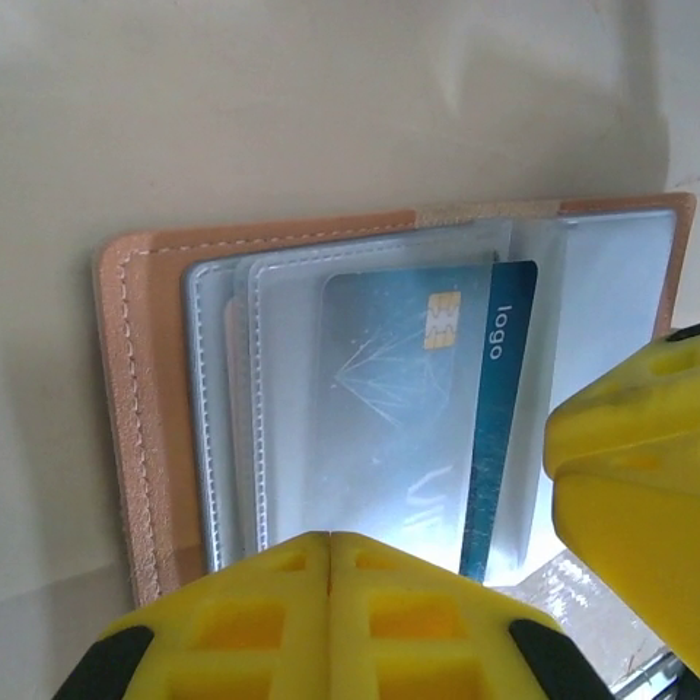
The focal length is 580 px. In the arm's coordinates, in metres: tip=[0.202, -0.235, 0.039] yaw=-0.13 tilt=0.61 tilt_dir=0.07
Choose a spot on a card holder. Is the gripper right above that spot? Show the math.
Card holder: at (139, 423)
Where the gripper would land: (285, 518)
Gap right in the image ≈ -0.021 m
Gap up in the image ≈ 0.021 m
Image right, in the arm's axes = (cos(yaw), sin(yaw)) = (cos(-0.13), sin(-0.13)) = (0.992, -0.130)
Image up, in the arm's axes = (-sin(yaw), cos(yaw)) = (0.130, 0.992)
Move = gap right · image right + gap up · image up = -0.021 · (0.992, -0.130) + 0.021 · (0.130, 0.992) = (-0.018, 0.024) m
Target = tip + move = (0.202, -0.235) + (-0.018, 0.024) = (0.184, -0.211) m
Distance to move = √((-0.018)² + 0.024²) = 0.030 m
Lined up (within 0.02 m)? 0.030 ≥ 0.02, so no
